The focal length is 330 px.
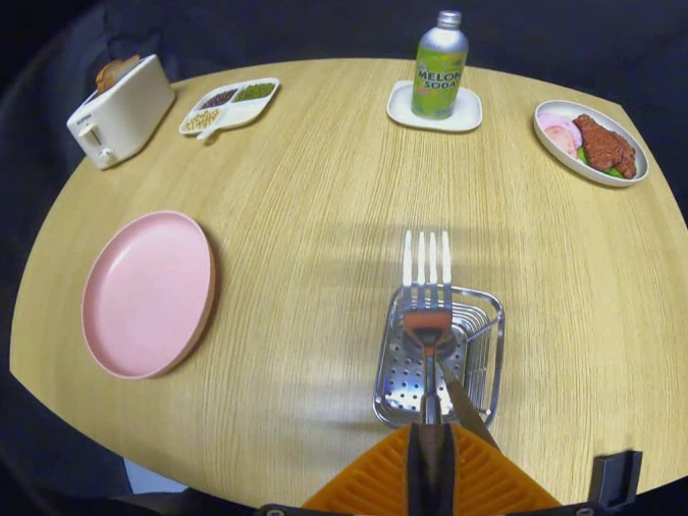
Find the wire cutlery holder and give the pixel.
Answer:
[404, 379]

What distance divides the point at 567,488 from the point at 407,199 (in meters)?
0.380

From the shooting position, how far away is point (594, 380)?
22.3cm

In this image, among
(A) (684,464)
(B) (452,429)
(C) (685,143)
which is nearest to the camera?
(B) (452,429)

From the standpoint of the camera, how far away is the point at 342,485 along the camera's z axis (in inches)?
3.27

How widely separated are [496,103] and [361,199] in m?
0.309

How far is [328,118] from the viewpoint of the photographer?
459 mm

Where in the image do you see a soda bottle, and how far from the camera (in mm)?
(440,64), 327 mm

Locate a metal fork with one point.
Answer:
(425, 292)

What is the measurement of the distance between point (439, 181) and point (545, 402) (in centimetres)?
29.2

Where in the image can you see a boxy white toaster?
[119,109]

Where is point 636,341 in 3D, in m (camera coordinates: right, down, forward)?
(0.289, 0.091, 0.230)

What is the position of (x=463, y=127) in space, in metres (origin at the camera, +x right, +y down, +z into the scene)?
(0.148, -0.208, 0.403)

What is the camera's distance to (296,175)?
15.78 inches

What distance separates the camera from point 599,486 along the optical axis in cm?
15.9

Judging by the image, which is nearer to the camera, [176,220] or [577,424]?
[577,424]

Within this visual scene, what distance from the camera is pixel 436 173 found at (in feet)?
1.220

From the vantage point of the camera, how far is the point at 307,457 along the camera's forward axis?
24.3 cm

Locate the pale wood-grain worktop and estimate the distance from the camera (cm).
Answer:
[323, 207], 36.7 cm

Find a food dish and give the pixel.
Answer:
[589, 142]

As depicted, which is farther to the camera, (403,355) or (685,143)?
(685,143)

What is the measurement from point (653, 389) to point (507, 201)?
292 mm

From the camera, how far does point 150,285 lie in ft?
1.128
